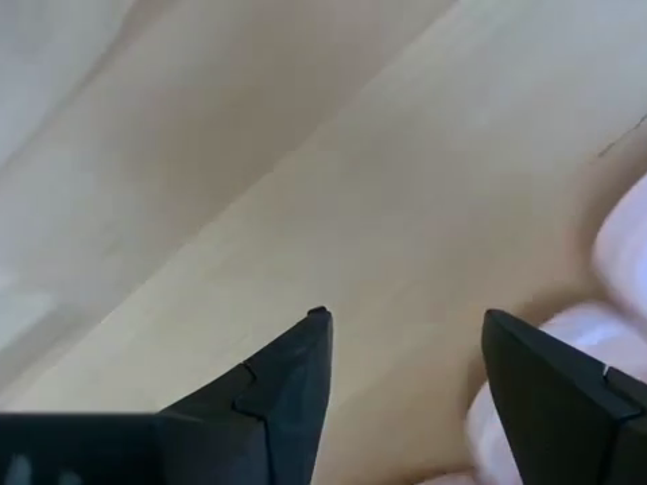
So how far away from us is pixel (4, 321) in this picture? 14.6 cm
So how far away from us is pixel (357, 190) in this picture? 14.1 cm
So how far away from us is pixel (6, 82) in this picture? 11.5 cm
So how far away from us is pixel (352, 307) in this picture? 16.3 cm
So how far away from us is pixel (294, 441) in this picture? 6.6 cm
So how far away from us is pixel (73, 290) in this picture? 14.4 cm
